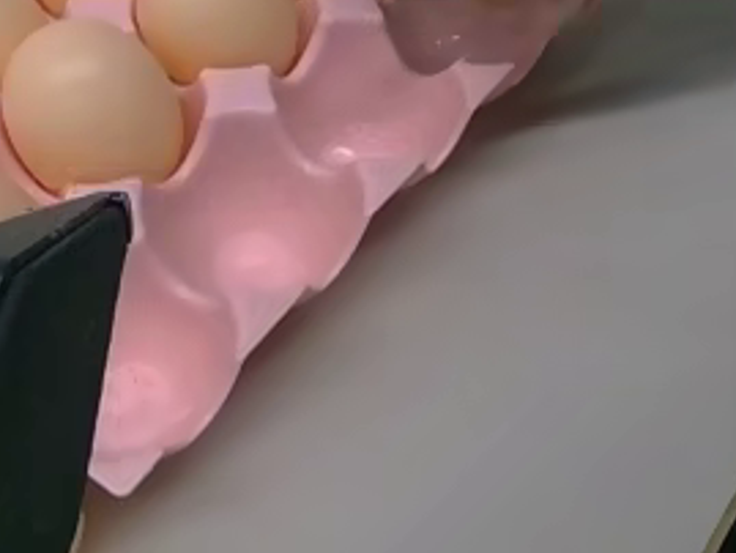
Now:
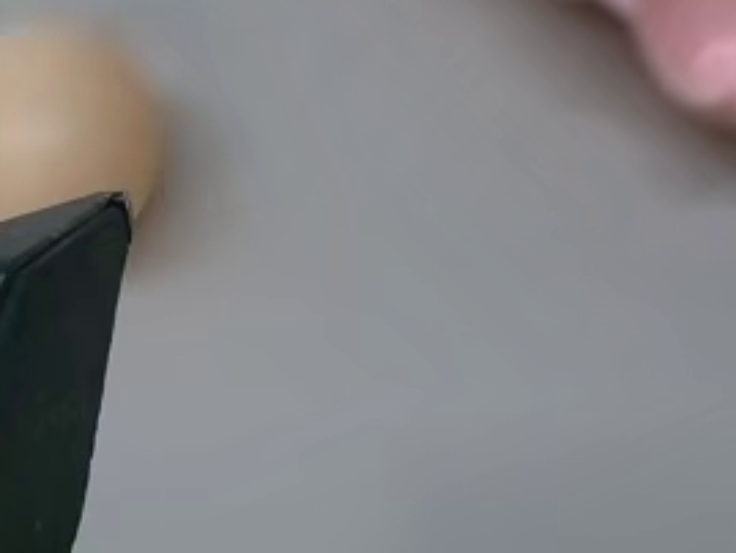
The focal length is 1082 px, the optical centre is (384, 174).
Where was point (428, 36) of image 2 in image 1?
out of view
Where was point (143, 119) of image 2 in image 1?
out of view
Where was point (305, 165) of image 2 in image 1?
out of view
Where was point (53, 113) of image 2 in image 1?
out of view
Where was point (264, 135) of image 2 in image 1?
out of view
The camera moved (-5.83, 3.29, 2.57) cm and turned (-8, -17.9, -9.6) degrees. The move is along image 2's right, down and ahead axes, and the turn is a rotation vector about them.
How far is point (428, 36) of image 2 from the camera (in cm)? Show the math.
In image 1: out of view, so can't triangulate
Depth by eye ≈ 23.2 cm
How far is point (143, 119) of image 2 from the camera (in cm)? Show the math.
In image 1: out of view, so can't triangulate
Depth by eye ≈ 19.8 cm
